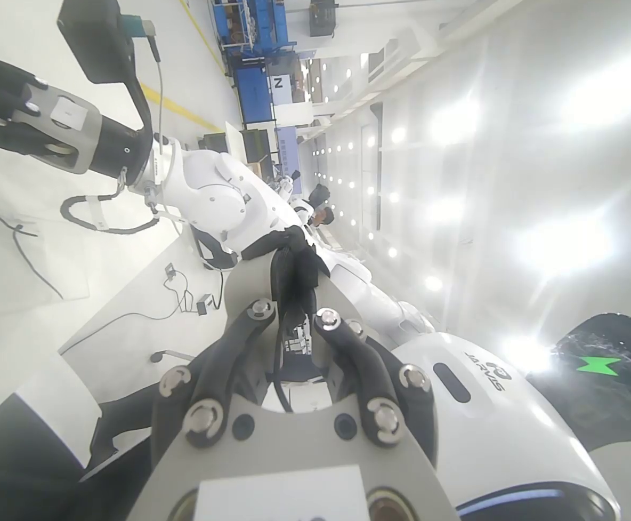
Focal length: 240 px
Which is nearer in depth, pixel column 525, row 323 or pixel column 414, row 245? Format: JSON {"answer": "pixel column 525, row 323"}
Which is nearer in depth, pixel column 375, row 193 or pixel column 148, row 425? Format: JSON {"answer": "pixel column 148, row 425"}
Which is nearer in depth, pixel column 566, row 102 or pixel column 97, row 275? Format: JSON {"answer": "pixel column 97, row 275"}
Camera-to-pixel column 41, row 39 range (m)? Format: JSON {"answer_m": 0.29}
